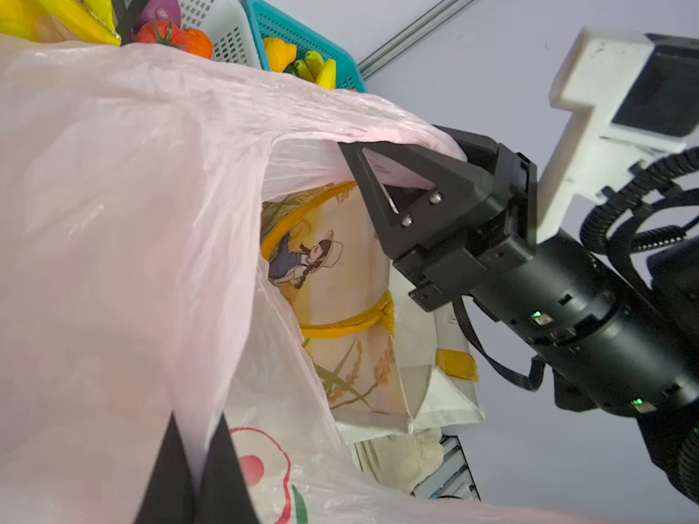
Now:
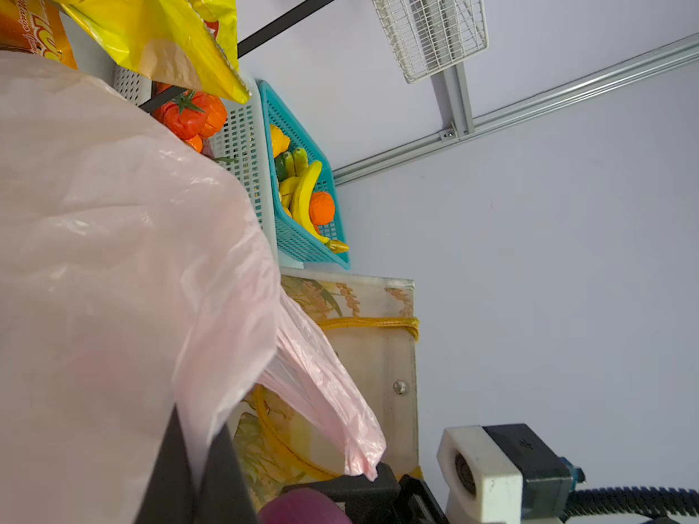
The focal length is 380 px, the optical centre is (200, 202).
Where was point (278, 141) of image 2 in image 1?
[282, 53]
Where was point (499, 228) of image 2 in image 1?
[558, 68]
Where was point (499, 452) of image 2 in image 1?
moved
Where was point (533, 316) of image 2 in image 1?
hidden
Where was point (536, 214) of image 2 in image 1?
hidden
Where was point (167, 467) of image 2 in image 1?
on the gripper
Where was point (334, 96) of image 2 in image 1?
out of view
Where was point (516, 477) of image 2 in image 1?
moved
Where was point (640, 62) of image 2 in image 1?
out of view
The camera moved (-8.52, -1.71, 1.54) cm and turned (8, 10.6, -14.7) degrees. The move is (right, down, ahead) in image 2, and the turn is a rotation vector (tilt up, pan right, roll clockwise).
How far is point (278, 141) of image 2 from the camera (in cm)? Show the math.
Match in image 1: (282, 53)
Lens distortion: small, but non-square pixels can throw off triangulation
Depth by eye ~ 73.2 cm
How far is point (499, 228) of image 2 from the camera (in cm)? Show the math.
Match in image 1: (558, 68)
Lens distortion: small, but non-square pixels can throw off triangulation
Depth by eye ~ 73.5 cm
